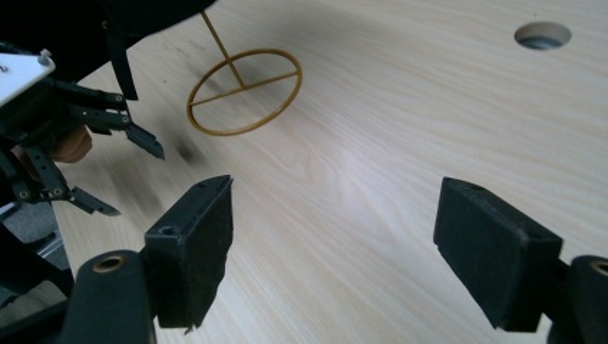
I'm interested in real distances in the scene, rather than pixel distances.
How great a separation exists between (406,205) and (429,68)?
0.567 feet

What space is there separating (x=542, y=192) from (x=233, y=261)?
257mm

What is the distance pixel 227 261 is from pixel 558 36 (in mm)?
403

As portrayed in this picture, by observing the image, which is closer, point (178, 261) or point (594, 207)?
point (178, 261)

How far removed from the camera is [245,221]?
11.62 inches

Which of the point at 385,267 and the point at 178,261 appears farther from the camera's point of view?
the point at 385,267

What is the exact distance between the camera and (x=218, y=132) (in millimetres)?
371

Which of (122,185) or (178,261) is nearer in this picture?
(178,261)

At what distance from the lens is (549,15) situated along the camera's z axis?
1.117ft

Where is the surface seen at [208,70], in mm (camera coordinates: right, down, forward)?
(-140, -149, 460)

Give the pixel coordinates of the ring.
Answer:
(245, 89)

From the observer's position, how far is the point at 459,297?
0.702 feet

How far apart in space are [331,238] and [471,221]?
186 mm

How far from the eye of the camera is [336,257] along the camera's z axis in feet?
0.828

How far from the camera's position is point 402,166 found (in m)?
0.282

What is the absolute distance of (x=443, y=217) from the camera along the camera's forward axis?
96 millimetres

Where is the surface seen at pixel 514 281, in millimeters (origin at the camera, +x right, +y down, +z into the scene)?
(46, 24, 68)

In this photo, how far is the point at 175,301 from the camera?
0.068 m
